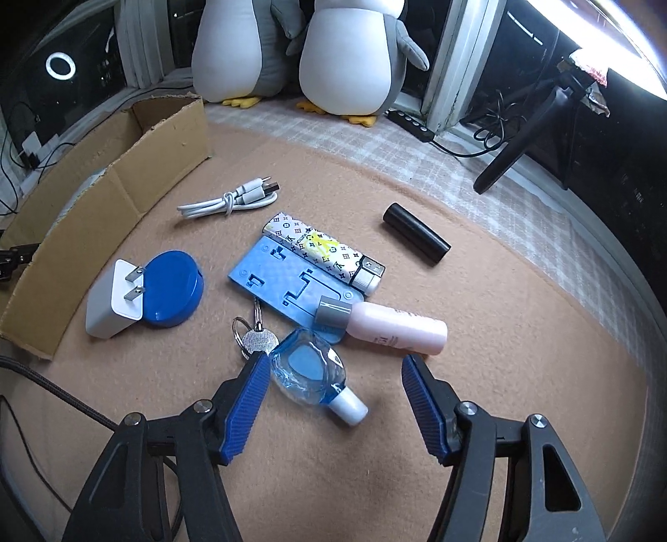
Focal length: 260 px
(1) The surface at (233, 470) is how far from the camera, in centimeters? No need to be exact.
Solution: Approx. 10 centimeters
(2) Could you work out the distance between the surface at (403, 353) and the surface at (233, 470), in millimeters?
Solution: Approx. 116 millimeters
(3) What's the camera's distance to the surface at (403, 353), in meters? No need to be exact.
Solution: Approx. 0.14 meters
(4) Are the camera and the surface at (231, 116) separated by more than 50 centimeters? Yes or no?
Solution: No
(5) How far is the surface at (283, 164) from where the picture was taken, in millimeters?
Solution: Approx. 209 millimeters
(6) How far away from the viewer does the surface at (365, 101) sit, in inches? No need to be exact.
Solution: Approx. 9 inches
